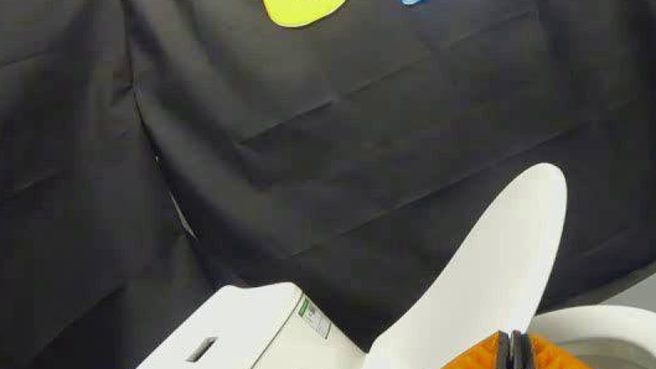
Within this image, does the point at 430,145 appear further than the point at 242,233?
No

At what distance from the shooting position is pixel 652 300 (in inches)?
30.79

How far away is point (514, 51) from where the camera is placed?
948 mm

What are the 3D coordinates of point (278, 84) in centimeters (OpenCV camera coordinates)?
(-16.4, -32.2, 117.8)

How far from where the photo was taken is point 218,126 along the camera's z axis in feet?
4.046

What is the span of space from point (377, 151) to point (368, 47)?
334mm

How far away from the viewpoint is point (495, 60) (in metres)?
0.970

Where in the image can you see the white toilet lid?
(490, 263)

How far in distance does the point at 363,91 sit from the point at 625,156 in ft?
2.547

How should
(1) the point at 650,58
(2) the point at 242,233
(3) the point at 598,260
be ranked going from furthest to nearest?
1. (2) the point at 242,233
2. (3) the point at 598,260
3. (1) the point at 650,58

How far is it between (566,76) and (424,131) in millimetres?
430

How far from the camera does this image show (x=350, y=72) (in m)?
1.111

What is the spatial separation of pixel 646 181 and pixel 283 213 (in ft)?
3.562

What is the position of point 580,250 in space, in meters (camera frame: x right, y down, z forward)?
(0.710, 0.236, 0.992)

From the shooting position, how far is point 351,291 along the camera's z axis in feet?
4.028

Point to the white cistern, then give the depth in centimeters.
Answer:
(237, 359), 42.1 centimeters

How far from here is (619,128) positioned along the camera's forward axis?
2.909ft

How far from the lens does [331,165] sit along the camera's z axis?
1.168 meters

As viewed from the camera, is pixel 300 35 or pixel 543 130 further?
pixel 300 35
